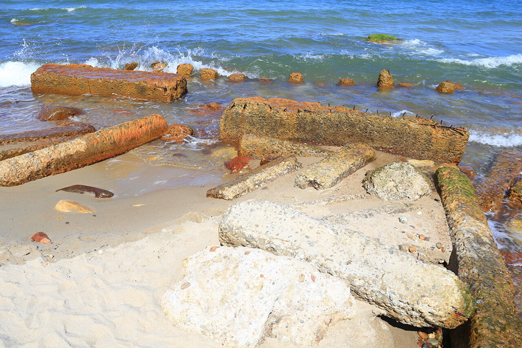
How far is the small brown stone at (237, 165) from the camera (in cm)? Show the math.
Edge pixels: (228, 169), (250, 157)
Physical size ≈ 36.7 cm
Size in the image = √((250 - 228)² + (169 - 157)²) = 25 px
Focal length ≈ 340 px
Depth = focal length × physical size / size in the image = 340 × 36.7 / 25 = 499.1 cm
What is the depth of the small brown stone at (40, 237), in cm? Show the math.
Edge pixels: (31, 236), (51, 241)
Physical size ≈ 18.1 cm
Size in the image = √((51 - 31)² + (241 - 236)²) = 21 px
Depth = focal length × physical size / size in the image = 340 × 18.1 / 21 = 293.0 cm
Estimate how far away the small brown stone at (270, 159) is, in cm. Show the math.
Edge pixels: (259, 164), (281, 155)
Physical size ≈ 34.7 cm
Size in the image = √((281 - 259)² + (164 - 155)²) = 24 px
Depth = focal length × physical size / size in the image = 340 × 34.7 / 24 = 491.6 cm
